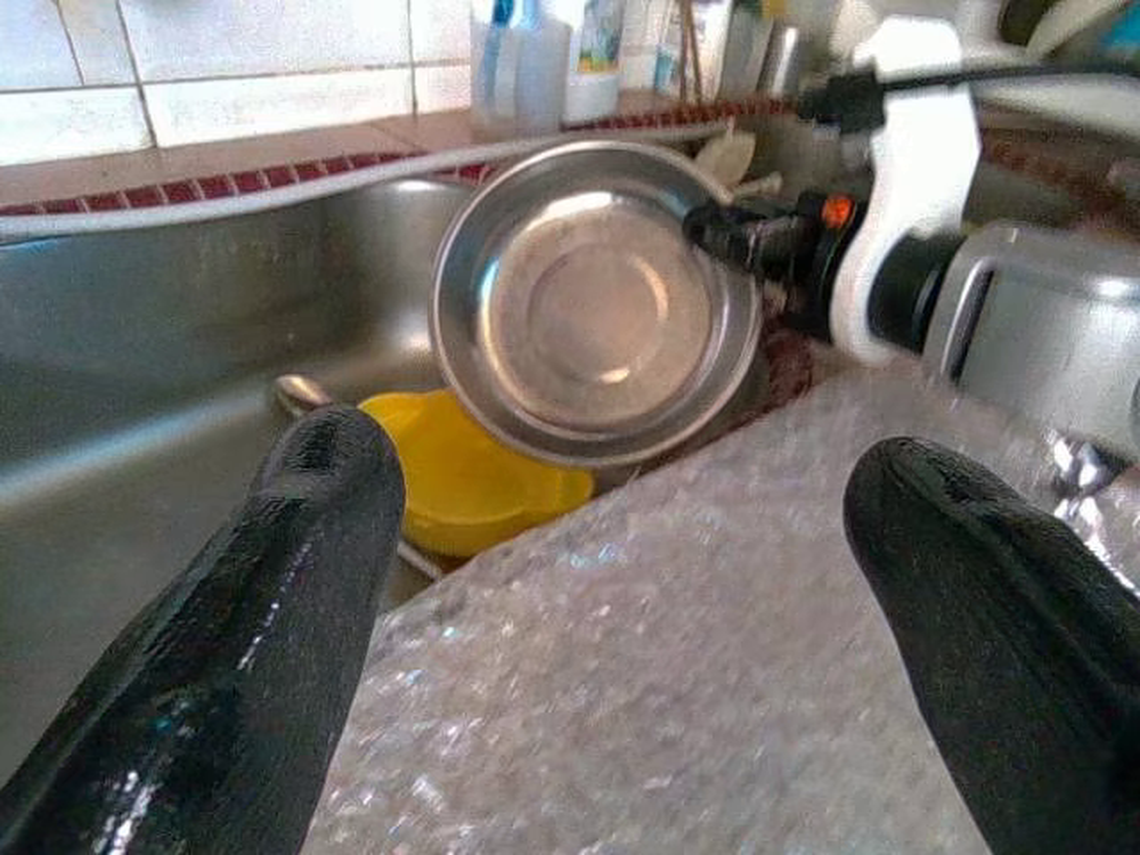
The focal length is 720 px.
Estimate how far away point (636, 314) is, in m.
0.373
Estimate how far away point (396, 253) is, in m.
0.495
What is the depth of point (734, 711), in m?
0.164
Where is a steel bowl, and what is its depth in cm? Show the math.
Position in the image: (595, 339)
Opposite edges: (595, 141), (595, 467)
Size in the image = 467 - 141 = 326 px
Real size ≈ 16.0 cm
Distance = focal length · real size / size in the image = 720 · 16.0 / 326 = 35.3 cm
